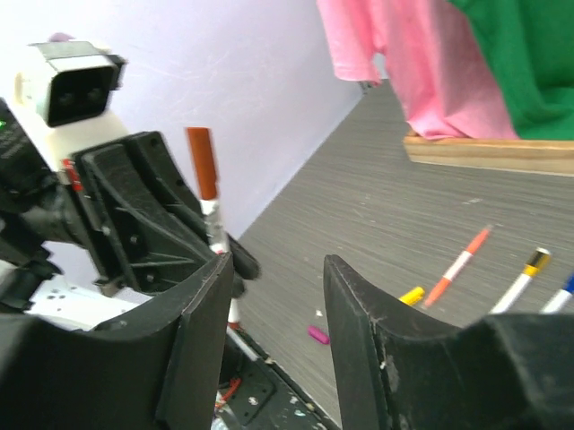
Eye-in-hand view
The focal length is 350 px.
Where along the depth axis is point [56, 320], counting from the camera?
Roughly 0.473 m
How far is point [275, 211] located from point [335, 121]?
Roughly 0.343 m
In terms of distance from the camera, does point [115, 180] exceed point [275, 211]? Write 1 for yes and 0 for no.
0
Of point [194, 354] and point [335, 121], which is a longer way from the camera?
Point [335, 121]
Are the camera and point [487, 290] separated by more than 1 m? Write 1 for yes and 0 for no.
0
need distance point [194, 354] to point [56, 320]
Roughly 0.490 m
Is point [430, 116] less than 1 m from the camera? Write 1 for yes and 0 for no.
1
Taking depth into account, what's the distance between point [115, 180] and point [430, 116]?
Roughly 0.527 m
